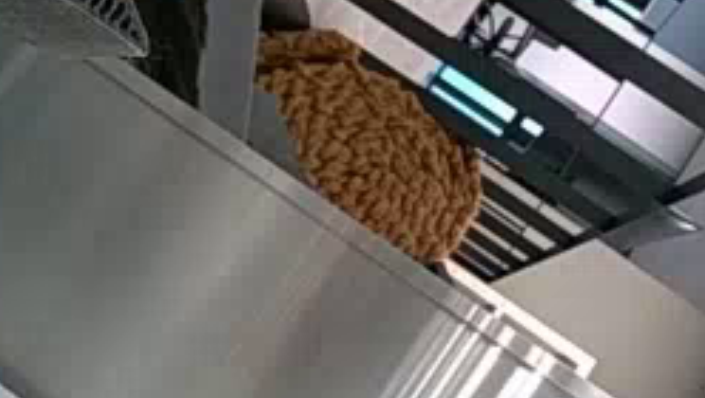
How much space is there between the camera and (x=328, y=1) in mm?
1118

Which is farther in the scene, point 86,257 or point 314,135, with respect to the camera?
point 314,135

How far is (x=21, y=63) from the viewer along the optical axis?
64.1 cm

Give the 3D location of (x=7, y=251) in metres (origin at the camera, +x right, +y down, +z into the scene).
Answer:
(-0.334, 0.052, 0.605)

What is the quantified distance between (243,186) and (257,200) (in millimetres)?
19

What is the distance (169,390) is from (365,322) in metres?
0.193

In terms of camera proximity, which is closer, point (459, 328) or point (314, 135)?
point (459, 328)

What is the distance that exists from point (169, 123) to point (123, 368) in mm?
236

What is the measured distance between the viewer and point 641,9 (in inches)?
157.23

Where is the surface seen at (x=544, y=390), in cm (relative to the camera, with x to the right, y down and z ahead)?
(17.3, 17.3, 53.4)

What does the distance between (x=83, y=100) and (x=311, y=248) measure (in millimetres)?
273

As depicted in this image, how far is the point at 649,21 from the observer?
4189 mm

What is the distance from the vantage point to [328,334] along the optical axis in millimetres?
557

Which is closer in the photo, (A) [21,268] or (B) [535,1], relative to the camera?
(A) [21,268]

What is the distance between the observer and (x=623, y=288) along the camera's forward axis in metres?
3.260

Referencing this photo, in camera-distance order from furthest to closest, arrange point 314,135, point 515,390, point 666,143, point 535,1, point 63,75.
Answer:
point 666,143, point 314,135, point 535,1, point 63,75, point 515,390

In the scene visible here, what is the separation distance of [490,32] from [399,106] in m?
2.460

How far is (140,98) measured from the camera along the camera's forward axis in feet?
2.035

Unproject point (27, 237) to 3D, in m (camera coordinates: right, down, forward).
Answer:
(-0.314, 0.038, 0.605)

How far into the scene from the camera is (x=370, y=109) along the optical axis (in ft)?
3.828

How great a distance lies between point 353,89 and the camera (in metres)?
1.159

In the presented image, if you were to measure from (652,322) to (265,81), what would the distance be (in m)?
2.920

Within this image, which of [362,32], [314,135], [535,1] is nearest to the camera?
[535,1]
